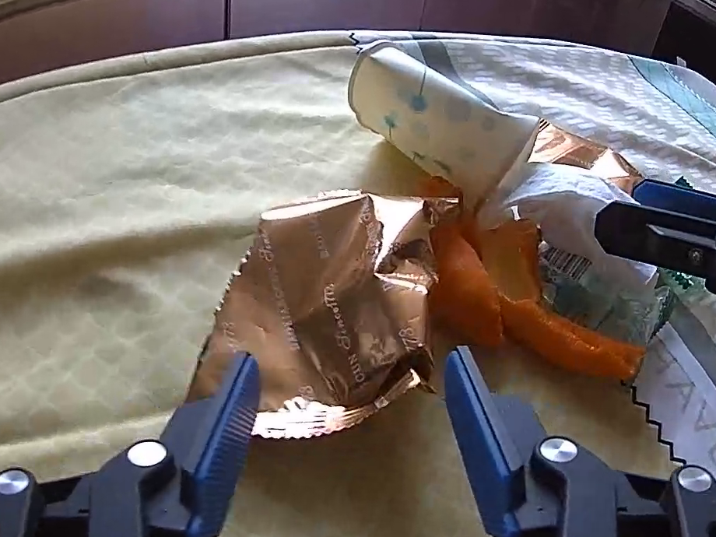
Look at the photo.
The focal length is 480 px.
Q1. If the tipped paper cup were pushed toward the left edge of the photo, would it get horizontally farther from the crumpled copper wrapper at 331,312?
A1. No.

Q2. Which way could the tipped paper cup slide in the image and risk hitting the crumpled copper wrapper at 331,312, left or right?
A2. Left.

Q3. Pushing a blind up over this picture from the bottom, which disappears first: the tipped paper cup or the orange wrapper at 542,320?
A3. The orange wrapper.

